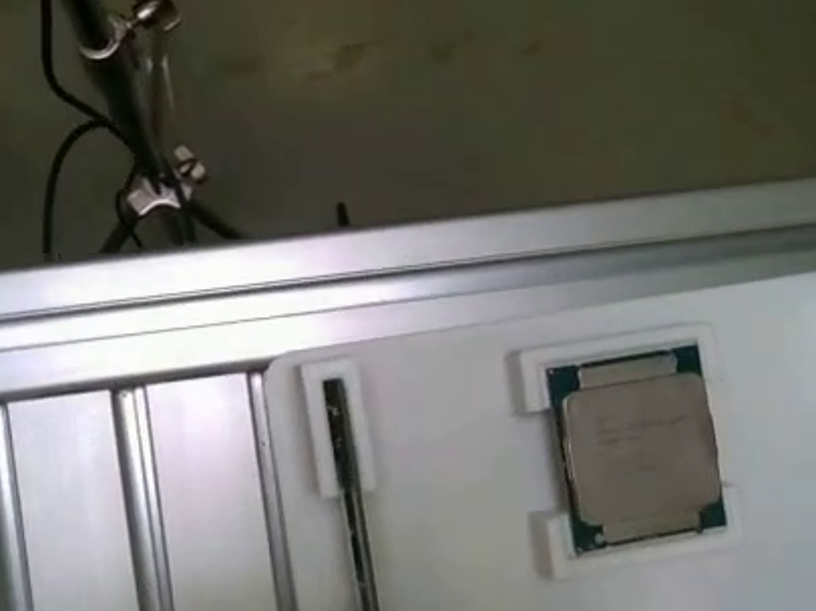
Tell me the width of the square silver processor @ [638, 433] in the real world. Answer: 1.6 inches
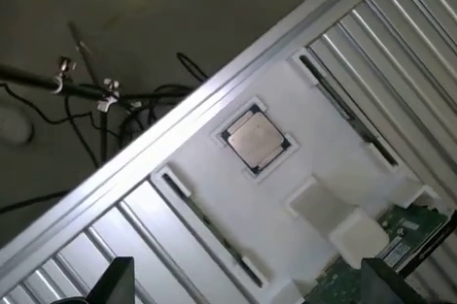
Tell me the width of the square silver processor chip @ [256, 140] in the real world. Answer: 2.0 inches
